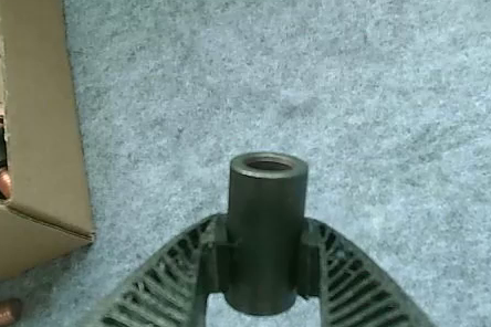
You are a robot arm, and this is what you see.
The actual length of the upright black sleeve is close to 0.038 m.
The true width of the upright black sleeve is 0.017 m.
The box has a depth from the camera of 0.209 m.
